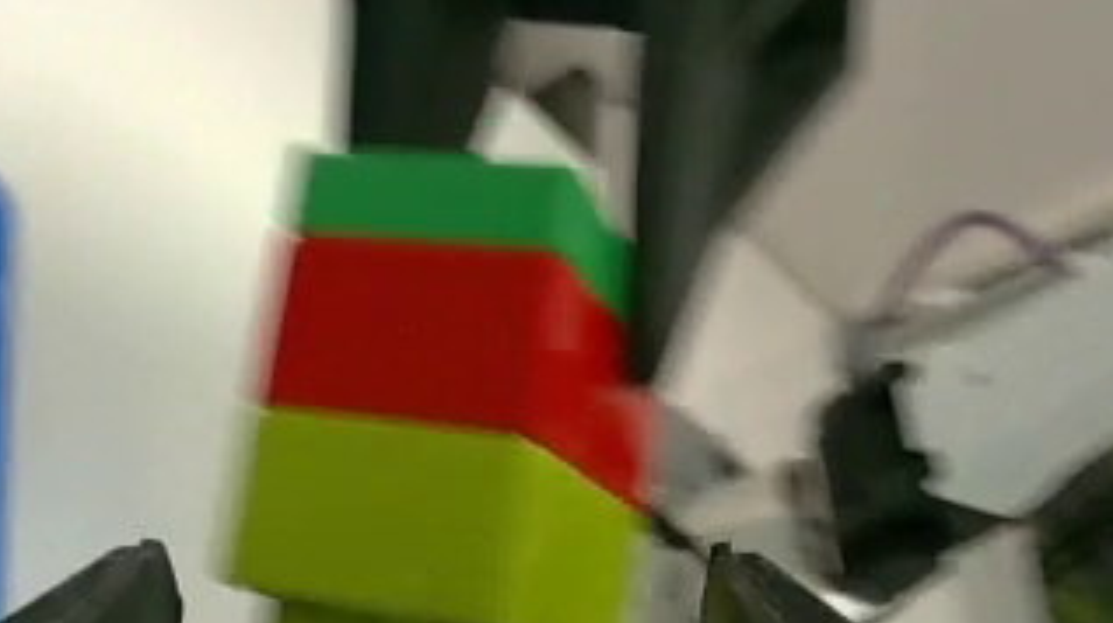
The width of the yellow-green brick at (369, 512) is 19 millimetres.
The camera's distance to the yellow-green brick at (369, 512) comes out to 137 millimetres.
